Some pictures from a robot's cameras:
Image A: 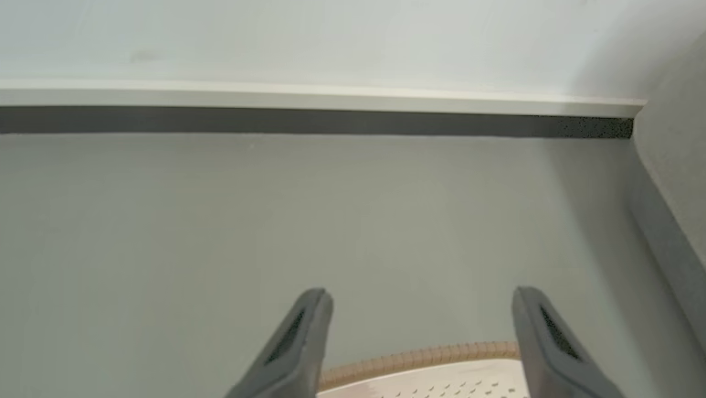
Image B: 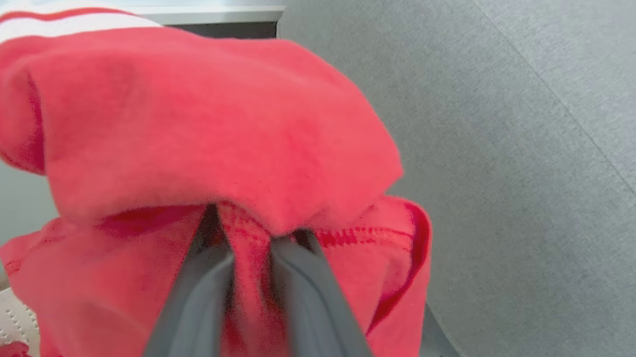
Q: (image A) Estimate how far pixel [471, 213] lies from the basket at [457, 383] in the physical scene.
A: That's roughly 29.1 cm.
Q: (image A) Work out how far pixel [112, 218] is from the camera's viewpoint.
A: Depth: 51.0 cm.
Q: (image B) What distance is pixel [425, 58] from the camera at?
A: About 40.7 cm from the camera.
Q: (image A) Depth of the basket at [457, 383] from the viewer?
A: I'd say 30.4 cm.
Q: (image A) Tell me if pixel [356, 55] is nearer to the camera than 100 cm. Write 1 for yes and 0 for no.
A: 1
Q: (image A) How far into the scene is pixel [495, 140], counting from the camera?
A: Looks like 64.9 cm.
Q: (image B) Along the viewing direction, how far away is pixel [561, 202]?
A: Estimated at 35.6 cm.
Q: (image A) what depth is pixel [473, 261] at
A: It's roughly 51.3 cm from the lens.
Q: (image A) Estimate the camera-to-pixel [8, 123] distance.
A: Roughly 55.7 cm.
